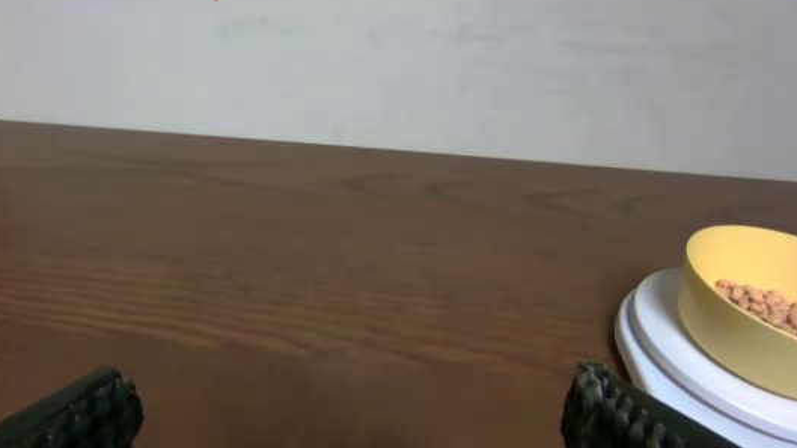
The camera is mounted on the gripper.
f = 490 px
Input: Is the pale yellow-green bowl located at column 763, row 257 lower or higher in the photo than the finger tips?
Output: higher
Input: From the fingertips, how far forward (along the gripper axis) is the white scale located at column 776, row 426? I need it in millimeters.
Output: 114
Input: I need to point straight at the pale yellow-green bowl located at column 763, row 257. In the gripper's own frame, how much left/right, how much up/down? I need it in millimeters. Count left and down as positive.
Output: [-274, 90]
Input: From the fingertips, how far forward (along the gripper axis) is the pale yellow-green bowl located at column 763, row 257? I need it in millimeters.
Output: 214
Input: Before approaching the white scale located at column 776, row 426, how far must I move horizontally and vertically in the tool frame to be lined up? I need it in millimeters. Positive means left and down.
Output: [-223, 136]
